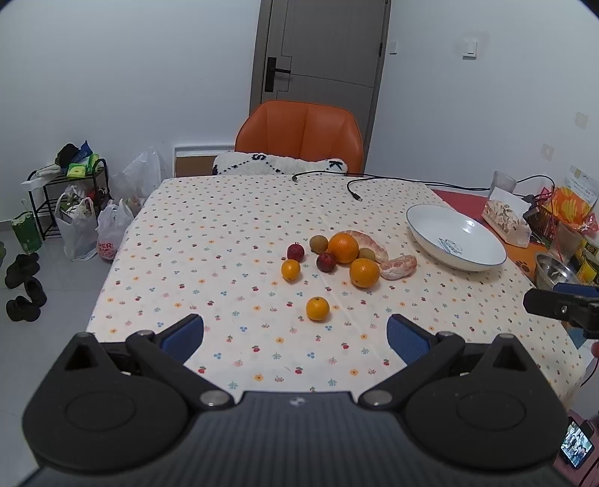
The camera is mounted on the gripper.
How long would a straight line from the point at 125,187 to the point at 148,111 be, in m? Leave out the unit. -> 0.52
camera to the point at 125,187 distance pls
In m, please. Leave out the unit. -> 1.42
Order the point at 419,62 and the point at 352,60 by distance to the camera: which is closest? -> point at 419,62
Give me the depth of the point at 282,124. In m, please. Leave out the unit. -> 0.99
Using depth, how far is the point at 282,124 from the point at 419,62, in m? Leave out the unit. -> 1.01
